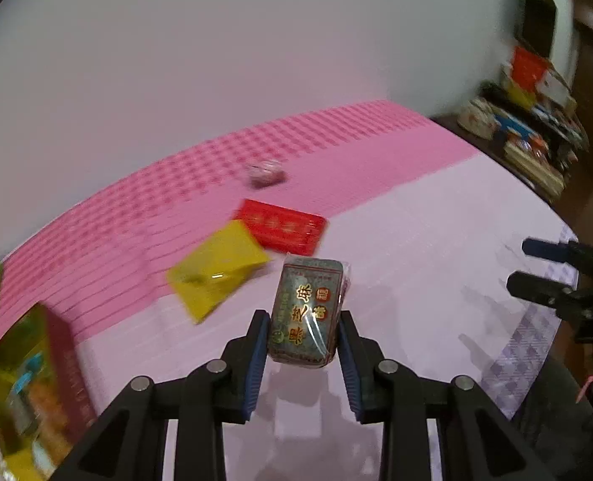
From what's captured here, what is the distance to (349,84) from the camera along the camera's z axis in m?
0.504

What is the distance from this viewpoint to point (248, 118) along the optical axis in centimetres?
45.4

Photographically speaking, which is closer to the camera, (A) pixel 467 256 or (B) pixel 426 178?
(A) pixel 467 256

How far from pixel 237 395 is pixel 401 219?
0.910ft

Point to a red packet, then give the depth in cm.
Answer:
(282, 226), 27.2 cm

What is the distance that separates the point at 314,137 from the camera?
1.382 ft

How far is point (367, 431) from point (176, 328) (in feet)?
0.612

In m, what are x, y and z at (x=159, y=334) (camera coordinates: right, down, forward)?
(-0.129, 0.087, 0.206)

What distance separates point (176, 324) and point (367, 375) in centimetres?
20.0

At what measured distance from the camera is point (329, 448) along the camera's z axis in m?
0.143

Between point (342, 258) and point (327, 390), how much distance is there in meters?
0.130

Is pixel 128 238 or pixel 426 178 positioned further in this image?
pixel 426 178

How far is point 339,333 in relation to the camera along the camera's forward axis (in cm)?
10.0

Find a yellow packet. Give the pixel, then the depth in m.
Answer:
(217, 270), 0.228 m

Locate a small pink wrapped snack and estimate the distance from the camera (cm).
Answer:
[266, 172], 32.5 cm

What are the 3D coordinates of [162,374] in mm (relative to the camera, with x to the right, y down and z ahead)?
(-119, 116, 181)

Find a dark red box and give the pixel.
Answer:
[33, 382]

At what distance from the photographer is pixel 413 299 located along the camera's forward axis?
0.222 metres

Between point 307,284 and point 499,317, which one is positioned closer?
point 307,284

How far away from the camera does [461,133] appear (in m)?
0.639

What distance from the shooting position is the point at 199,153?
411 millimetres
